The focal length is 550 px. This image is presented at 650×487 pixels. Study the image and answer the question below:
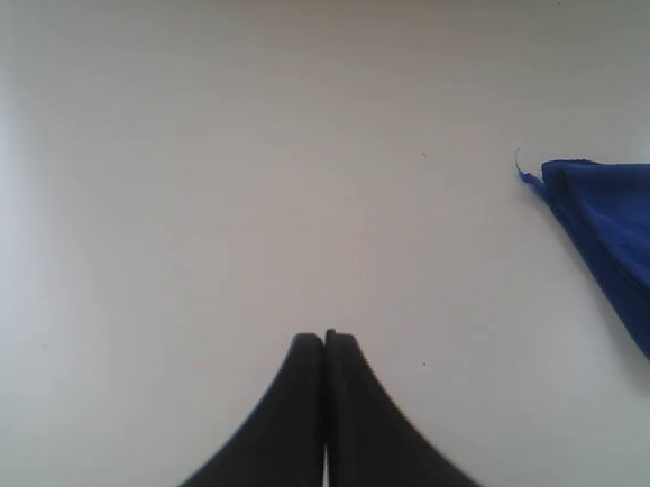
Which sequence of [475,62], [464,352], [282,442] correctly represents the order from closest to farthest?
[282,442]
[464,352]
[475,62]

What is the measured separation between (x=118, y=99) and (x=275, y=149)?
143 millimetres

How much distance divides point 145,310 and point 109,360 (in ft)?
0.103

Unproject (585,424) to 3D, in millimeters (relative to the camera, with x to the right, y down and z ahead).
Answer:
(111, 77, 243)

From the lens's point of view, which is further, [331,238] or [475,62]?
[475,62]

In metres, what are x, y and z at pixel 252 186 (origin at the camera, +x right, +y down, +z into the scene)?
(-0.047, -0.037, 0.357)

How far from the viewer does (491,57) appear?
0.526m

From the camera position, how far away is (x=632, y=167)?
0.361 m

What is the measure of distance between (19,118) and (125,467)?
29.7cm

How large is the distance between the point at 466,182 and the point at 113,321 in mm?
236

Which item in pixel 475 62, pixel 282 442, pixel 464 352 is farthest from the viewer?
pixel 475 62

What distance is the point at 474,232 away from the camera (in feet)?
1.094

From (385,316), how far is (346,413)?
198 millimetres

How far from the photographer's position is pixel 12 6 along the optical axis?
1.866 ft

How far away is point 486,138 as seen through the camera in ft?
1.361

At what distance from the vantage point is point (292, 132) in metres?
0.408

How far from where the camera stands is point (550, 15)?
621 mm

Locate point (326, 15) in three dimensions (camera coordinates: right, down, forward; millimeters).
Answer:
(1, -247, 593)

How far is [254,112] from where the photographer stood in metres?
0.428

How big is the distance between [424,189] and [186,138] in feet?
0.567

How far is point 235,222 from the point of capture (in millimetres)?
329

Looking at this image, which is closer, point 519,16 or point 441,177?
point 441,177

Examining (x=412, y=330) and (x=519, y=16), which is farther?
(x=519, y=16)
